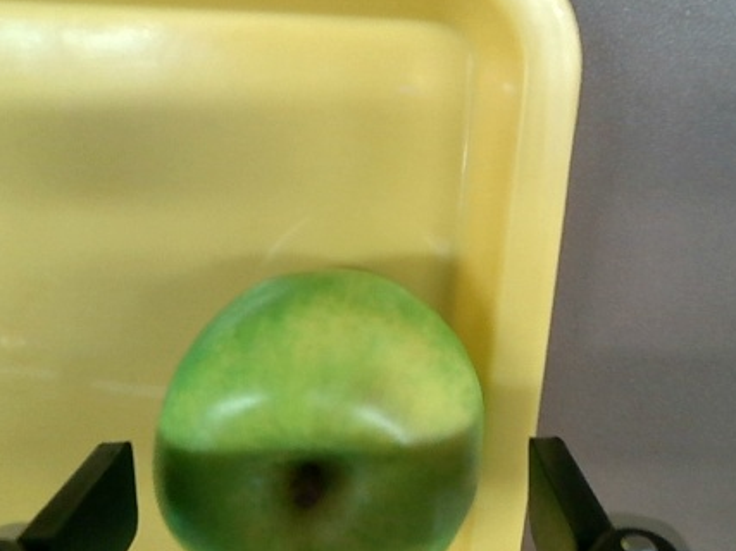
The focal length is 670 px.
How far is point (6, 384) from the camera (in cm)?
21.6
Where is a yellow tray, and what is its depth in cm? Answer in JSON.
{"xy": [109, 111], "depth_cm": 19.2}
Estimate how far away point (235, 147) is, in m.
0.19
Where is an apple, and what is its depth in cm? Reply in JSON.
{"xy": [316, 448], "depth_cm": 13.7}
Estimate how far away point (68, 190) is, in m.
0.20
